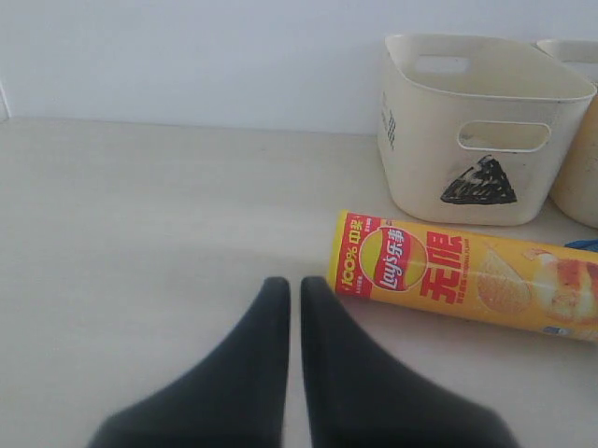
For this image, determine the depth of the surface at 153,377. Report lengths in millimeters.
306 millimeters
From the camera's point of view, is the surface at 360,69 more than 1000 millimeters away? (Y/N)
N
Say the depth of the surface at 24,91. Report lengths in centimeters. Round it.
67 centimeters
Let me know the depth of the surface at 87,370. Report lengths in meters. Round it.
0.31 meters
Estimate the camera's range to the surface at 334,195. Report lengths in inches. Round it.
20 inches
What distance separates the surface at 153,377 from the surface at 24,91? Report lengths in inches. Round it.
21 inches
